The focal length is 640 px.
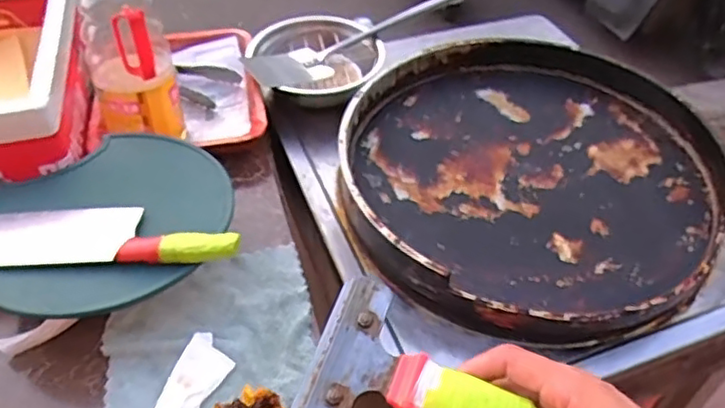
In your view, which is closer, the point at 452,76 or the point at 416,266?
the point at 416,266

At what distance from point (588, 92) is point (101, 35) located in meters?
0.767

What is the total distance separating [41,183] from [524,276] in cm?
61.8

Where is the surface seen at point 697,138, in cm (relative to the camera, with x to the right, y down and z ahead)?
(50.7, -9.9, 95.7)

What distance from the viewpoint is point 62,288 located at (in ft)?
2.207

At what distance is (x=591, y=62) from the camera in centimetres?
109.3

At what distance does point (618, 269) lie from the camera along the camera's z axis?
816mm

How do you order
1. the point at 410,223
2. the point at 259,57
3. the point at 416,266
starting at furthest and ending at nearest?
1. the point at 259,57
2. the point at 410,223
3. the point at 416,266

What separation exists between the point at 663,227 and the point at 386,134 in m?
0.419

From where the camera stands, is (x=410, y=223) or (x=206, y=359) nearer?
(x=206, y=359)

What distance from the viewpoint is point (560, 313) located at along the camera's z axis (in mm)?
745

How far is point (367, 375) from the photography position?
358 millimetres

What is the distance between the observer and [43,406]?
68.0 cm

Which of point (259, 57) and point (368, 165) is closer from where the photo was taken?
point (368, 165)

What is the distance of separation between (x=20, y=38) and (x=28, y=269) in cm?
54.4

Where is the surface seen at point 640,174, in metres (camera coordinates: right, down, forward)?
(0.416, -0.044, 0.949)

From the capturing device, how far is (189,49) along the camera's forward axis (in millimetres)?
1176

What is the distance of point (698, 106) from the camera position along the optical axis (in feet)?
8.597

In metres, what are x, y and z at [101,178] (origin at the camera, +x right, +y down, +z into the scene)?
(-0.330, -0.032, 0.818)

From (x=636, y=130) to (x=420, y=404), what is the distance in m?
0.816

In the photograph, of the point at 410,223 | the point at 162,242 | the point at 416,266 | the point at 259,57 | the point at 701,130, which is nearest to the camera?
the point at 162,242

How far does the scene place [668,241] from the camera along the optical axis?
85.0 cm

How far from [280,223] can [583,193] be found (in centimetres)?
43.4
